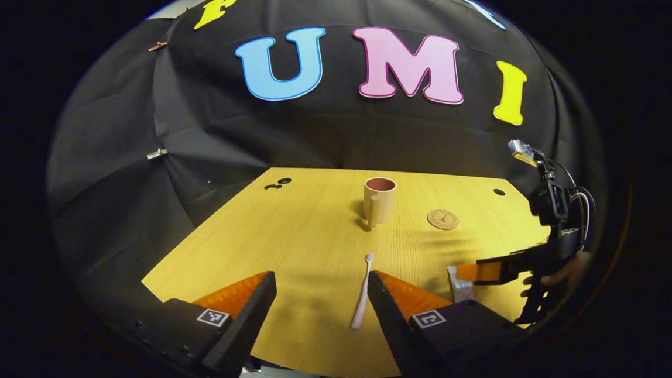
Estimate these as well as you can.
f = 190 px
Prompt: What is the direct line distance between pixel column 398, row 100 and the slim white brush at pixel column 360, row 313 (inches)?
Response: 25.1 inches.

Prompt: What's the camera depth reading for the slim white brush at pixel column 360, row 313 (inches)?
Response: 8.9 inches.

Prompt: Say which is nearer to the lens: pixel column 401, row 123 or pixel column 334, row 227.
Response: Pixel column 334, row 227.

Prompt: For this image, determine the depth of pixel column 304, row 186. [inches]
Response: 25.1 inches.

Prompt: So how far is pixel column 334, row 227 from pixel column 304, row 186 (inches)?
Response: 9.9 inches.

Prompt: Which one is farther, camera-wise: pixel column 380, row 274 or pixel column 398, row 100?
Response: Pixel column 398, row 100.

